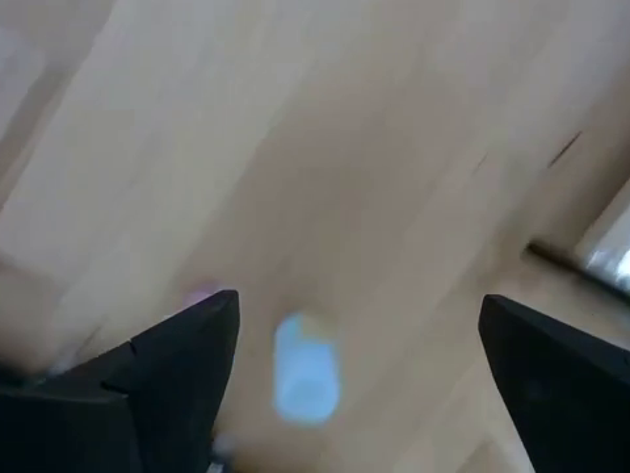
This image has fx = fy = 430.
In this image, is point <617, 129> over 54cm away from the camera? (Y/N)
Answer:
N
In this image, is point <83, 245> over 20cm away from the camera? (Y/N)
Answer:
Y
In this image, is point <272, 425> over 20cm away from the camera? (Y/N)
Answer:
Y
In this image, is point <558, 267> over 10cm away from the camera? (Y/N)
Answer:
Y
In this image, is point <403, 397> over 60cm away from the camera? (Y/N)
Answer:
N
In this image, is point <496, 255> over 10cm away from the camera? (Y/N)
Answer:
Y
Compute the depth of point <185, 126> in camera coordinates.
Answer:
22.8cm
